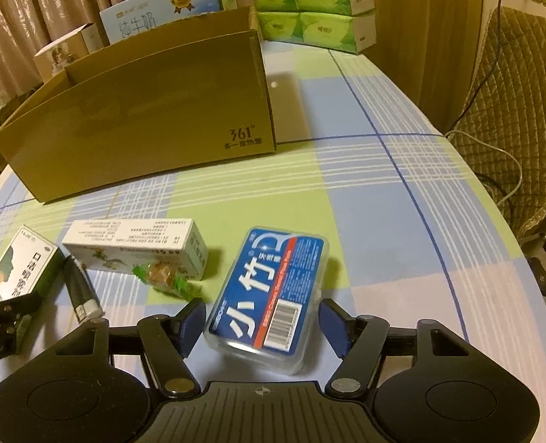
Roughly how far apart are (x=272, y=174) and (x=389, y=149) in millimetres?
125

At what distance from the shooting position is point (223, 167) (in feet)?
0.92

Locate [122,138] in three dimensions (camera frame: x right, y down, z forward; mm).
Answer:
(-148, -85, 245)

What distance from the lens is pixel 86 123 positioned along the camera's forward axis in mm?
222

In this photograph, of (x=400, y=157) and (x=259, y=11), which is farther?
(x=259, y=11)

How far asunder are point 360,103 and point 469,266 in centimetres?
25.1

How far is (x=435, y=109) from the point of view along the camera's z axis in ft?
2.44

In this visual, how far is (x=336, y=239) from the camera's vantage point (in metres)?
0.21

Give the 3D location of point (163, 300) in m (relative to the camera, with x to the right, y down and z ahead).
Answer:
(-0.079, 0.057, 0.189)

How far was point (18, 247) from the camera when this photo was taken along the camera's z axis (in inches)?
7.38

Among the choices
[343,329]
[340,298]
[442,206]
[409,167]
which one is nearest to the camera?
[343,329]

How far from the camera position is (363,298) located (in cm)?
17.4

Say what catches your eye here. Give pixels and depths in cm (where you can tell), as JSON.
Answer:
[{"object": "brown cardboard box", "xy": [142, 115], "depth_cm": 22.9}, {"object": "clear blue-labelled plastic case", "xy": [271, 300]}]

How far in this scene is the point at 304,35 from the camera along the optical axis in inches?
19.92

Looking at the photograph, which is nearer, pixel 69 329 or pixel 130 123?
pixel 69 329

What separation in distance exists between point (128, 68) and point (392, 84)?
0.36 metres

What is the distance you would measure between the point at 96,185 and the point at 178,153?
11.6 cm

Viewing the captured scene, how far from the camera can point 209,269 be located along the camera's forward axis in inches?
8.04
